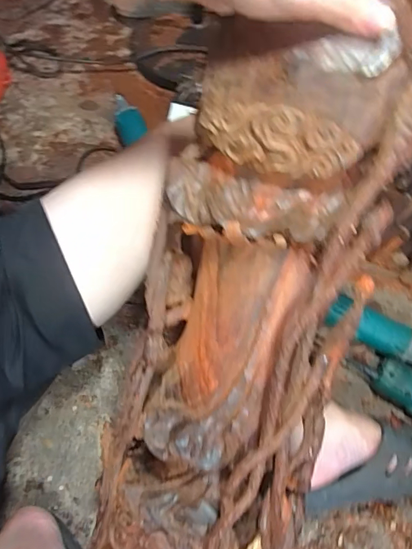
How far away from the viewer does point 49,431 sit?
23.92 inches

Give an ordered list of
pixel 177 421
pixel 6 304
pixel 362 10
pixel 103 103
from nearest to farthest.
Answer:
pixel 362 10
pixel 177 421
pixel 6 304
pixel 103 103

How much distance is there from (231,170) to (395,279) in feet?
1.602

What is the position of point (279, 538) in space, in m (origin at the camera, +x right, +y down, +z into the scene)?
(0.066, 0.239, 0.375)

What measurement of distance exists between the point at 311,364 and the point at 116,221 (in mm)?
298

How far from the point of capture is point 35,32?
1.000 m

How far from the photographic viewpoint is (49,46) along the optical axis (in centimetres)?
98.2

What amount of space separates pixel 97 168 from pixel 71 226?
0.075 metres

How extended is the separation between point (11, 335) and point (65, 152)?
1.600 ft

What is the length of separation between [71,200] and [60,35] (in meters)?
0.649

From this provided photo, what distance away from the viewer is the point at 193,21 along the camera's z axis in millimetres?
918

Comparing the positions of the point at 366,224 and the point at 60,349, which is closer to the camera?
the point at 366,224

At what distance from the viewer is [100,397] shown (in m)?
0.638

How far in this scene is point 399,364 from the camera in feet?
2.095

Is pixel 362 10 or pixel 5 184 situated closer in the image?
pixel 362 10

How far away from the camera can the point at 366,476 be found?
533mm

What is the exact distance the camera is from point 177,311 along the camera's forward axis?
439 mm

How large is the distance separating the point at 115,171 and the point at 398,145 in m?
0.314

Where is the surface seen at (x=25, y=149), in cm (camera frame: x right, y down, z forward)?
(-34.2, -23.3, 85.0)

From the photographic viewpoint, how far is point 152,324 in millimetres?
394

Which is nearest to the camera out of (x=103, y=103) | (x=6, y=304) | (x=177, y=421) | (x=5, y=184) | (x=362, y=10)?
(x=362, y=10)

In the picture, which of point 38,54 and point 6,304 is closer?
point 6,304

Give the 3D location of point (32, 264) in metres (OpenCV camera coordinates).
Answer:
(-0.190, -0.009, 0.481)
